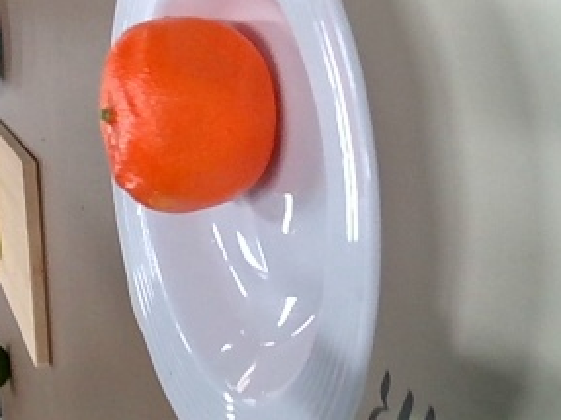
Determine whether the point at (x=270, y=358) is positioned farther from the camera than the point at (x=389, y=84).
Yes.
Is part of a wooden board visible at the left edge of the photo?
Yes
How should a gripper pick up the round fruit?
Gently by its sides, without squeezing hard
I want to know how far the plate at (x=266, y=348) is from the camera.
30.3 centimeters.
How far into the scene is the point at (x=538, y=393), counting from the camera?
19.0 centimeters.
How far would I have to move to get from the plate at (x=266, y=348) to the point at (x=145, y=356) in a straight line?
22.2 centimeters.
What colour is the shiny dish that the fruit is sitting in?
White
